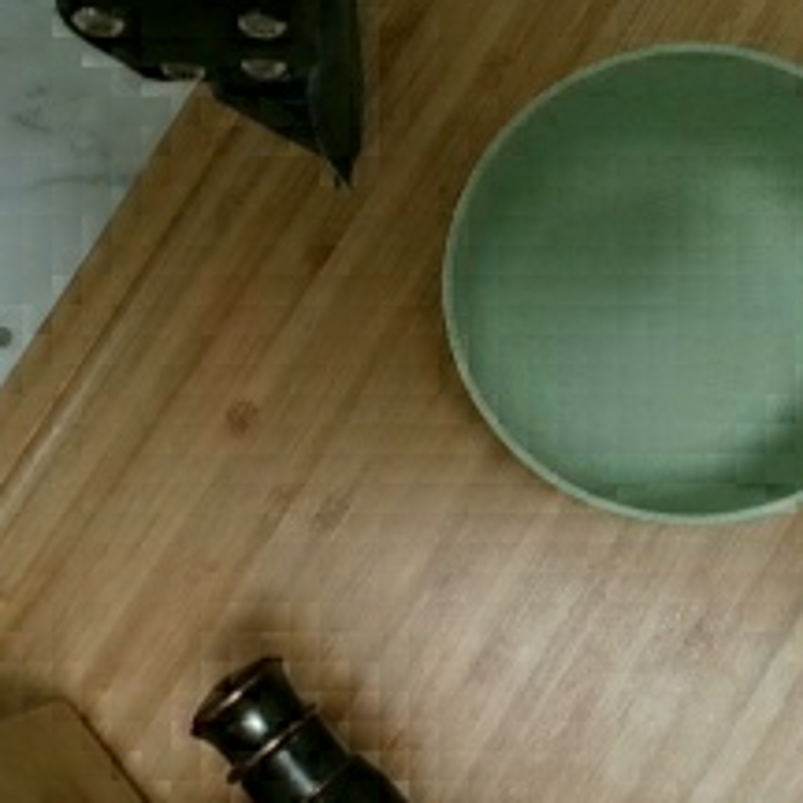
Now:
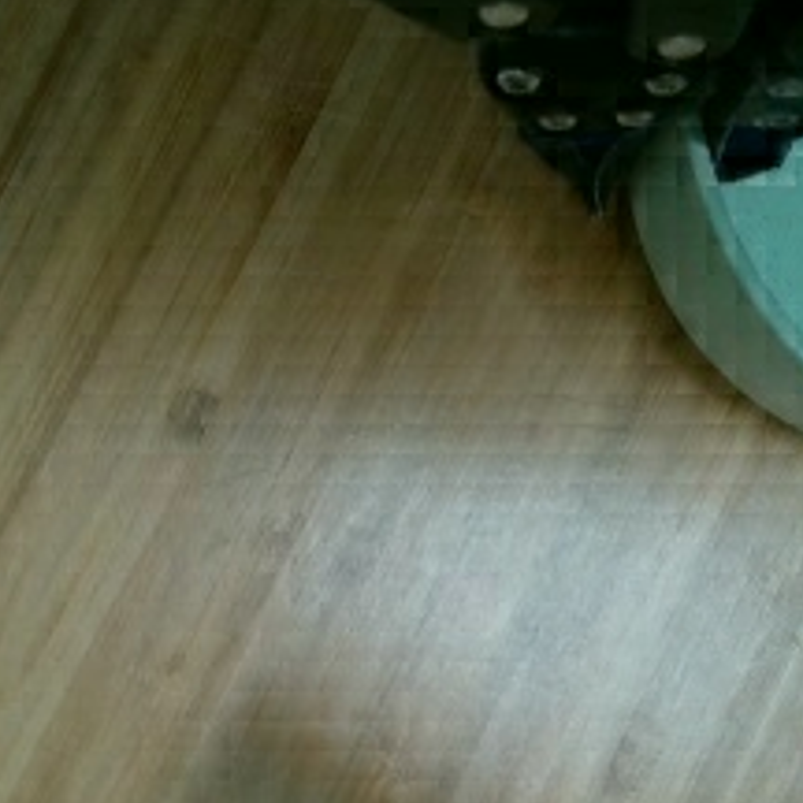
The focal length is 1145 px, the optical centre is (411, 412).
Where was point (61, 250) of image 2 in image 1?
[176, 312]
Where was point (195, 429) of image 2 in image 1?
[242, 424]
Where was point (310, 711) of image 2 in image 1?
[292, 606]
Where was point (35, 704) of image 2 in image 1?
[128, 582]
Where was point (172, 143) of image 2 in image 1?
[249, 254]
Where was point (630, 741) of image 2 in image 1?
[489, 650]
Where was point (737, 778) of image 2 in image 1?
[556, 680]
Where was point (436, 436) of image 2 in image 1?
[388, 444]
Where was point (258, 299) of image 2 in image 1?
[289, 351]
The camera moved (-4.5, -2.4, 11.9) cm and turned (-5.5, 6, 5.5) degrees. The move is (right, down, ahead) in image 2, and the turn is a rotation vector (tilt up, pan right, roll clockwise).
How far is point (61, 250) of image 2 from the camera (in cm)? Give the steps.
In image 1: (176, 312)
Lens distortion: small
Corrected for the turn = (176, 312) rotated by (5.5, -6, -5.5) degrees = (30, 226)
Parallax in x = 30 − 61 = -31 px
Pixels from centre = 30 − 411 = -381 px
Depth = (focal length × move right − pixels from centre × move ahead) ÷ parallax = (1145 × (-4.5) − (-381) × 11.9) ÷ (-31) = (-5152.5 − (-4533.9)) ÷ (-31) = -618.6 ÷ (-31) = 20.0 cm
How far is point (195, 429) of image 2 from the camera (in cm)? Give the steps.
In image 1: (242, 424)
Lens distortion: small
Corrected for the turn = (242, 424) rotated by (5.5, -6, -5.5) degrees = (113, 335)
Parallax in y = 335 − 429 = -94 px
Pixels from centre = 335 − 412 = -77 px
Depth = (focal length × move down − pixels from centre × move ahead) ÷ parallax = (1145 × (-2.4) − (-77) × 11.9) ÷ (-94) = (-2748 − (-916.3)) ÷ (-94) = -1831.7 ÷ (-94) = 19.5 cm
